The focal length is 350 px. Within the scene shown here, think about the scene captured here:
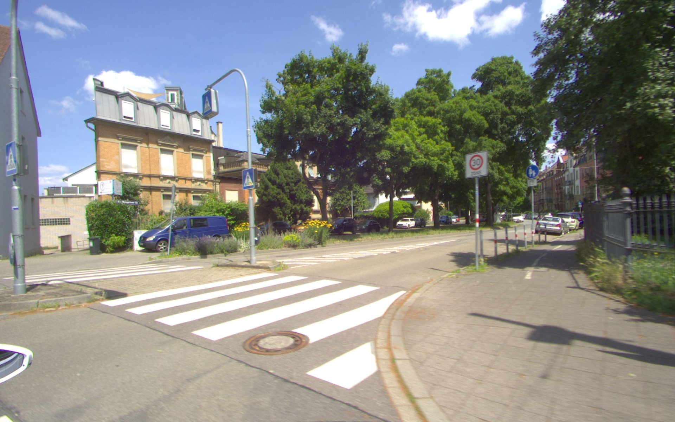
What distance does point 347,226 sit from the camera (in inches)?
1367

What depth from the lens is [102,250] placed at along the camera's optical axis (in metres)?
18.3

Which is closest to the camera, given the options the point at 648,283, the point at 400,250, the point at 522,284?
the point at 648,283

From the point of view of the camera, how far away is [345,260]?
39.7 feet

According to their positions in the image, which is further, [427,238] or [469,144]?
[469,144]

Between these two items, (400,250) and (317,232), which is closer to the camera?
(400,250)

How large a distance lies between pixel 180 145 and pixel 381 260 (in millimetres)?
21082

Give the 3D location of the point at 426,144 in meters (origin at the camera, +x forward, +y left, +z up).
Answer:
(24.56, -6.33, 5.02)

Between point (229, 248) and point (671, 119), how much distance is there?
1470cm

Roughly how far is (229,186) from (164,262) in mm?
17501

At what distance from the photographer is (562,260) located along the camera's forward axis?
32.7ft

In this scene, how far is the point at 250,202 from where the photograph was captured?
31885mm

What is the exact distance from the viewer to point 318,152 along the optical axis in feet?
69.3

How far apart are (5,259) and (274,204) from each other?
58.1 feet

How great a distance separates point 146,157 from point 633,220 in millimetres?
26560

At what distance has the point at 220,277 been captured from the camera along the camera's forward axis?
8.81 metres

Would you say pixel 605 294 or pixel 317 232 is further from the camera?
pixel 317 232

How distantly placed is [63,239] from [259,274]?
33522 millimetres

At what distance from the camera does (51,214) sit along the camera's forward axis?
122 feet

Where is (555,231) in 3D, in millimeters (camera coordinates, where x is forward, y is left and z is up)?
(24215, -15245, -928)

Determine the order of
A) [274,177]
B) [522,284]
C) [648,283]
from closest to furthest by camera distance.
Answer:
[648,283] < [522,284] < [274,177]

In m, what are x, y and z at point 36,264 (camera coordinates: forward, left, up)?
(14.15, 12.35, -1.85)

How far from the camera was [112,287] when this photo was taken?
25.5ft
